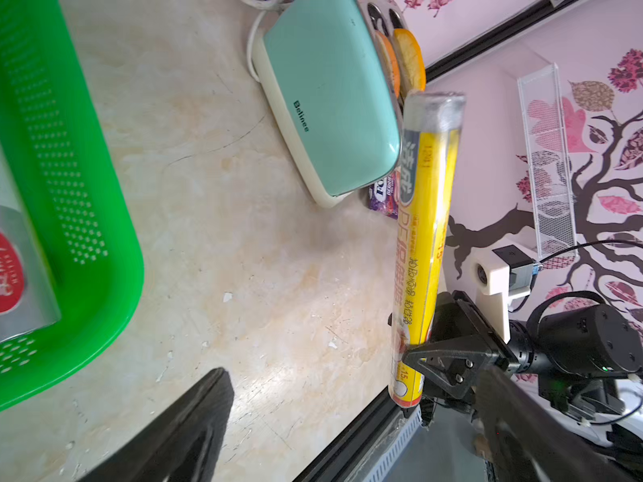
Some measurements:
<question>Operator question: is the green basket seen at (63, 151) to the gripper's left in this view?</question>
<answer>yes</answer>
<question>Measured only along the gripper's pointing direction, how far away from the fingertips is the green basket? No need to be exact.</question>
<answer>15 cm</answer>
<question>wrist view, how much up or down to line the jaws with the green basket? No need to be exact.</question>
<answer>up: 5 cm</answer>
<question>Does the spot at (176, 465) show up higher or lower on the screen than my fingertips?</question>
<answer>lower</answer>
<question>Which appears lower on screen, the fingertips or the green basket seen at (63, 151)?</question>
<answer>the fingertips</answer>
